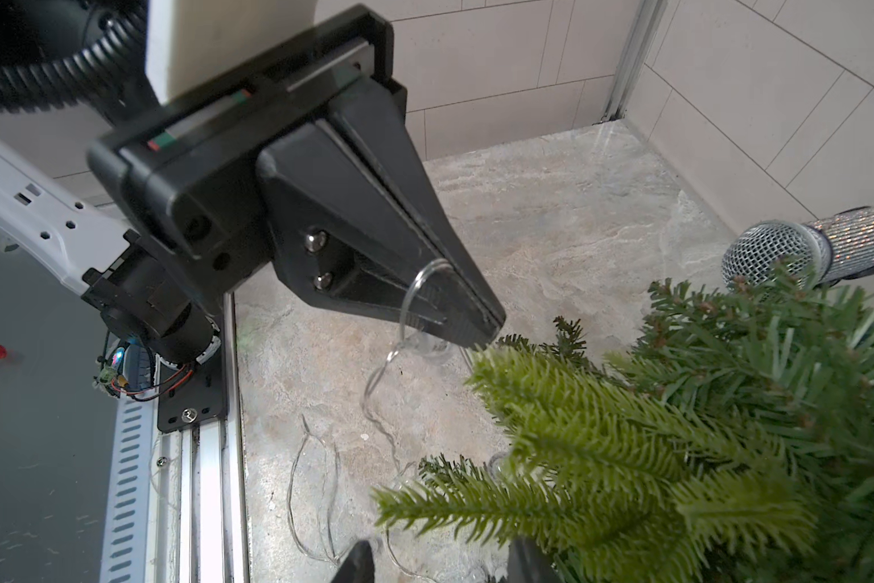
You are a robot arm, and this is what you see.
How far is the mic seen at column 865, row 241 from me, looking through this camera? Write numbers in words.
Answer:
Twenty-three centimetres
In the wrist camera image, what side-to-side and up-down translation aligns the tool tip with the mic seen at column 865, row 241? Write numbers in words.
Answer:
Twenty-six centimetres right / three centimetres up
